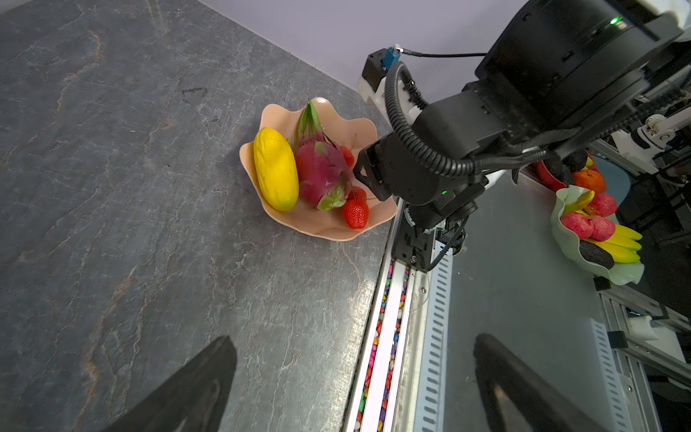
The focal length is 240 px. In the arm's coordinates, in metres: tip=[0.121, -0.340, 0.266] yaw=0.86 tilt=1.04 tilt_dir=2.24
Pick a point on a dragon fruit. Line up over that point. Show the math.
Dragon fruit: pixel (320, 162)
Going straight down, the gripper lands at: (284, 367)
Gap right in the image ~ 0.013 m
Gap up in the image ~ 0.226 m
Image right, in the arm's axes = (cos(yaw), sin(yaw)) = (cos(0.86), sin(0.86)) = (0.652, 0.758)
Image up, in the arm's axes = (-sin(yaw), cos(yaw)) = (-0.758, 0.652)
Move = gap right * image right + gap up * image up = 0.013 * (0.652, 0.758) + 0.226 * (-0.758, 0.652) = (-0.163, 0.157) m
Target = tip + move = (0.121, -0.340) + (-0.163, 0.157) = (-0.042, -0.183) m
Distance to move = sqrt((-0.163)**2 + 0.157**2) = 0.226 m
Lined up before the move (within 0.02 m)? 0.226 >= 0.02, so no
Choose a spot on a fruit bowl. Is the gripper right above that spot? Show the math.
Fruit bowl: pixel (353, 134)
Going straight down, the gripper lands at: (284, 367)
Gap right in the image ~ 0.078 m
Gap up in the image ~ 0.344 m
Image right, in the arm's axes = (cos(yaw), sin(yaw)) = (cos(0.86), sin(0.86)) = (0.652, 0.758)
Image up, in the arm's axes = (-sin(yaw), cos(yaw)) = (-0.758, 0.652)
Move = gap right * image right + gap up * image up = 0.078 * (0.652, 0.758) + 0.344 * (-0.758, 0.652) = (-0.210, 0.283) m
Target = tip + move = (0.121, -0.340) + (-0.210, 0.283) = (-0.089, -0.057) m
Distance to move = sqrt((-0.210)**2 + 0.283**2) = 0.352 m
Lined up (within 0.02 m)? 0.352 >= 0.02, so no
